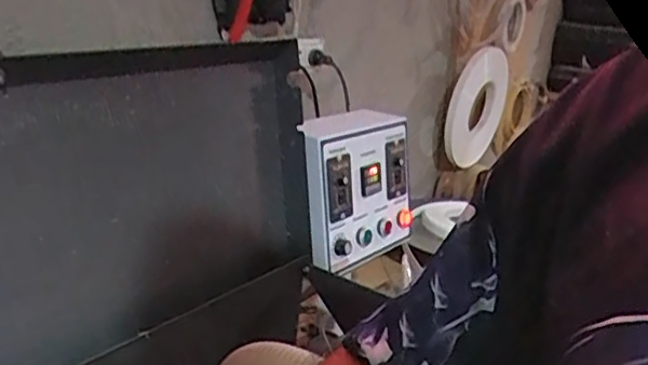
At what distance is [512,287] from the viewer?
312 millimetres

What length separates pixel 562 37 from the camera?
8.118 ft

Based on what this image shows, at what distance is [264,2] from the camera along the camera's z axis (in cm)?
109.8

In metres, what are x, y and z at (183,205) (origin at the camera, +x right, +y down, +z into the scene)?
(-0.200, 0.033, 0.919)

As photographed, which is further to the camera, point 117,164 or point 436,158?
point 436,158

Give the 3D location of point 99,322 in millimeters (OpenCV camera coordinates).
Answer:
(-307, 191, 887)

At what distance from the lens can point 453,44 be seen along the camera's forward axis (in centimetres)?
183.2

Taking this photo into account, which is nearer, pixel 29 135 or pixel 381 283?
pixel 29 135

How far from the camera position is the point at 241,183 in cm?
97.4

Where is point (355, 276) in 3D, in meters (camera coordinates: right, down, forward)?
(0.053, 0.156, 1.072)

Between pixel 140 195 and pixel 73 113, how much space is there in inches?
6.90

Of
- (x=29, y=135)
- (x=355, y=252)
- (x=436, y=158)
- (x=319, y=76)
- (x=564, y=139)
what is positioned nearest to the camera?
(x=564, y=139)

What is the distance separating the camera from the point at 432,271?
1.183 ft

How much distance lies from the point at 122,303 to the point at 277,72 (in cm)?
39.5

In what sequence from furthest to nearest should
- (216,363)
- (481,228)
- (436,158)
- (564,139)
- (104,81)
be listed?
(436,158)
(216,363)
(104,81)
(481,228)
(564,139)

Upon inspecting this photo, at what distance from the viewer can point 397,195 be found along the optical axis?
110.9cm

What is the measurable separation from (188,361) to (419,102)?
1.121m

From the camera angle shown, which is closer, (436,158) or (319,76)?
(319,76)

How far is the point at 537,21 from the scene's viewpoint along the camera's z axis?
2248 millimetres

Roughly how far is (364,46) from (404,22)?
25.5 centimetres

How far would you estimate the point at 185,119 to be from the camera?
858mm

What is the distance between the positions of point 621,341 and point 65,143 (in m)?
0.608

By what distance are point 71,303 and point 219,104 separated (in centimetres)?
32.7
